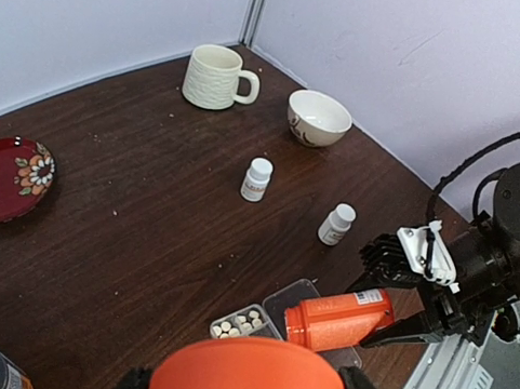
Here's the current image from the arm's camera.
Q1. Seen from the camera, does the small white bottle located at (340,220) have to move closer or farther to get over to the orange bottle located at (336,321)?
A1. Closer

Q2. Find the orange bottle located at (336,321) in the image. Is the mug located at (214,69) to the right or left of it?
A2. Left

Q3. Is the mug wider than 7 inches across?
A3. Nope

Q4. If the small white bottle located at (340,220) were picked up and set down at the red patterned plate located at (3,178), which way would it have moved across the image: left or right?
A4. Left

Q5. Say whether the mug appears up or down from the orange bottle located at (336,321) in the image.
A5. Up

Q6. Relative to the photo, should the red patterned plate located at (3,178) be pushed down or up so it arrives at the orange bottle located at (336,321)?
A6. Down

Q7. With respect to the camera, is the orange bottle located at (336,321) moved farther or closer when it's brought to the mug?
A7. Farther

